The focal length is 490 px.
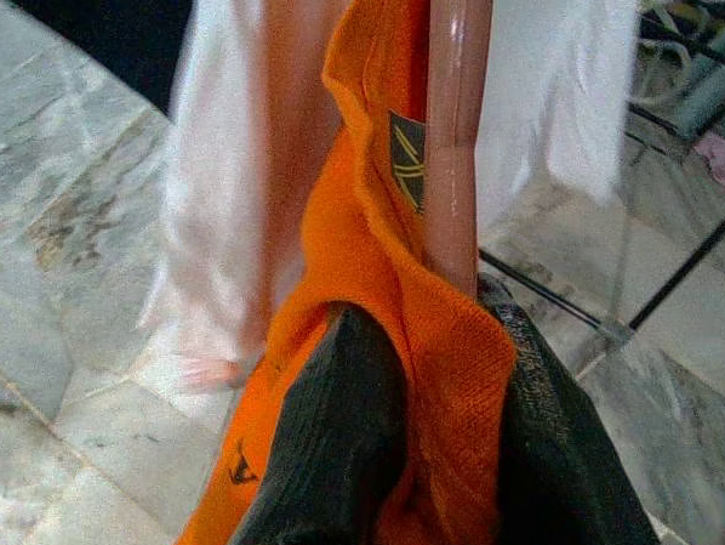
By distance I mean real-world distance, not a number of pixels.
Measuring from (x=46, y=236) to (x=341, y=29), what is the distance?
3.080ft

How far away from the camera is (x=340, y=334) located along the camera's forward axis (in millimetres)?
68

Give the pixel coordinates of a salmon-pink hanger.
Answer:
(456, 125)

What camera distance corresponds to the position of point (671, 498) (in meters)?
0.78

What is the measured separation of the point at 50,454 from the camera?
687 millimetres

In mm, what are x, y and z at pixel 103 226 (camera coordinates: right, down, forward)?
(-468, -83, 891)

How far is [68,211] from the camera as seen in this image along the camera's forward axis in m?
0.90

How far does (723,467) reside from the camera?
822 mm

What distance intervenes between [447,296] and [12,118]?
1.21 m

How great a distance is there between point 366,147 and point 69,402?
79.6cm

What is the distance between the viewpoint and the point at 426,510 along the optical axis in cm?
6.6

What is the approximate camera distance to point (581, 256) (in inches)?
40.28

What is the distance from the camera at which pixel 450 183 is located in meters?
0.08

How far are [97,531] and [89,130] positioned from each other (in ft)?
2.48

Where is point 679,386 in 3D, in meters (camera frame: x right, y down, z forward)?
(0.584, 0.210, 0.891)

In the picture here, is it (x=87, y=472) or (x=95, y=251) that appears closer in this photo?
(x=87, y=472)

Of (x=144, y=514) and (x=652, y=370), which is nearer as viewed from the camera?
(x=144, y=514)

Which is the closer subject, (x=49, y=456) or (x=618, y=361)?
(x=49, y=456)
